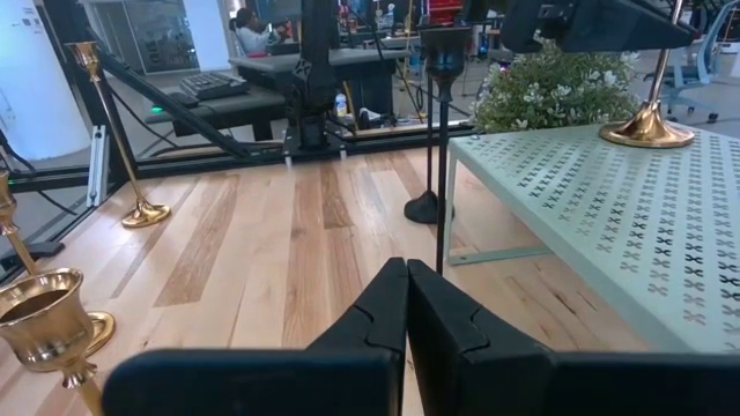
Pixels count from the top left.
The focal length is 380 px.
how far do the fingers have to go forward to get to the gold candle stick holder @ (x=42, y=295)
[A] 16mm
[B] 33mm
[B]
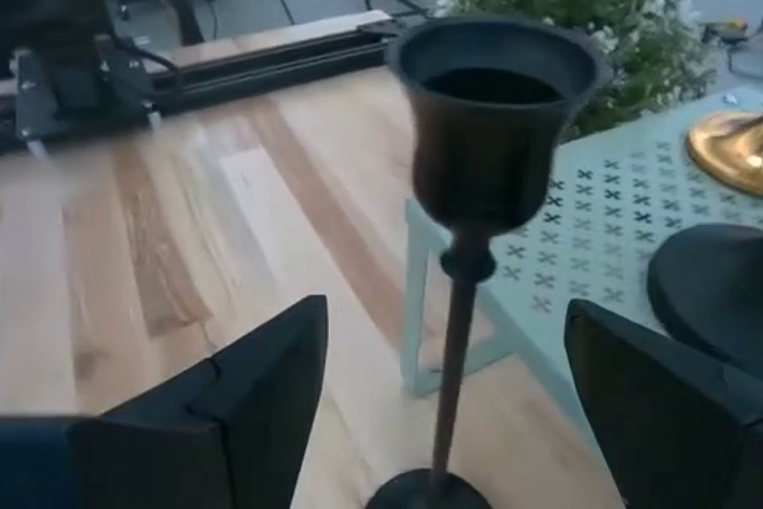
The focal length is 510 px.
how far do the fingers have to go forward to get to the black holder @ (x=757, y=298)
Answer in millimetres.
32mm
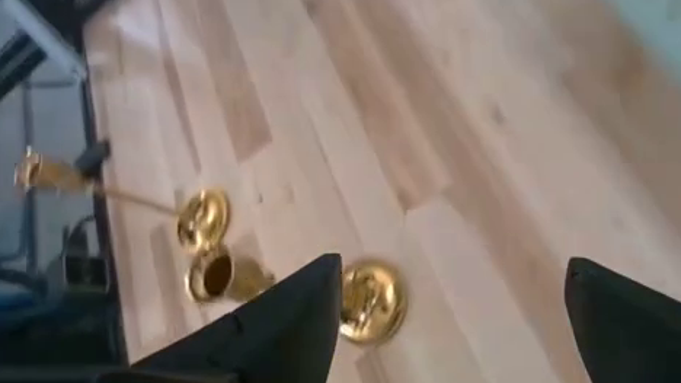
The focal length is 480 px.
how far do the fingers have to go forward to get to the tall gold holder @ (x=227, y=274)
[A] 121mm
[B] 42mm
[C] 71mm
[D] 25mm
[A]
